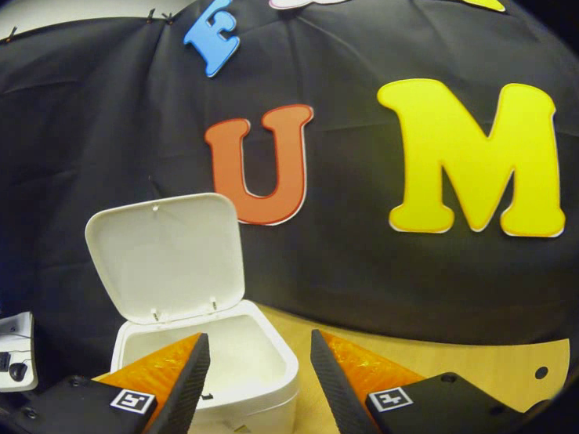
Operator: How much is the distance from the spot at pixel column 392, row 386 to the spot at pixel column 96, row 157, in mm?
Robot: 852 mm
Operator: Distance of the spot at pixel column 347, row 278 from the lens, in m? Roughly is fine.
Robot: 0.50 m
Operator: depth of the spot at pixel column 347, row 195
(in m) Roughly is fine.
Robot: 0.46 m
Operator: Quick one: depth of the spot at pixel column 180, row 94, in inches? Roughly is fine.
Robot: 25 in
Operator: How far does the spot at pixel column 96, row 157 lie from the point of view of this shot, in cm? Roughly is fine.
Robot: 58 cm
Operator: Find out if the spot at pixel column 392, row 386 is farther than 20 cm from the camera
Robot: nope
